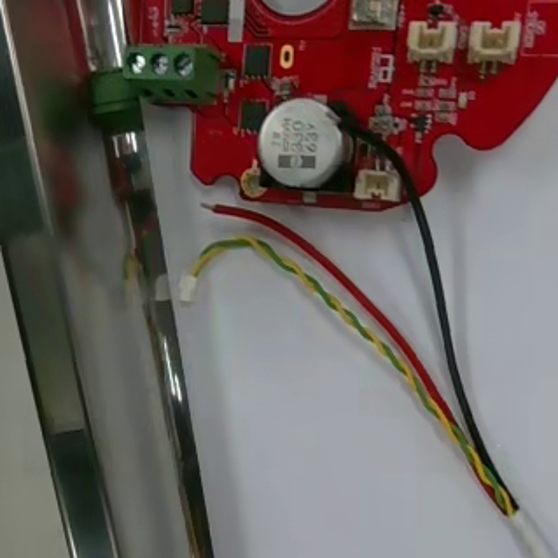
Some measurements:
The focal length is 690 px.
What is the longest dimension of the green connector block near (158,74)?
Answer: about 2 cm
